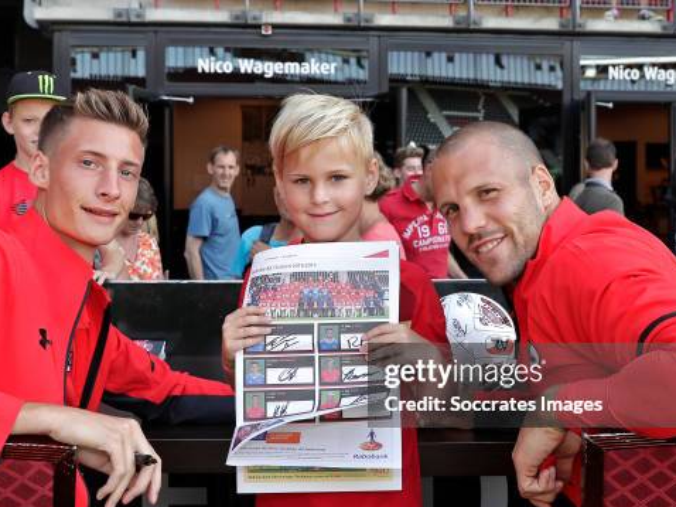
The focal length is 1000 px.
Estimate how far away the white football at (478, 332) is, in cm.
241.8
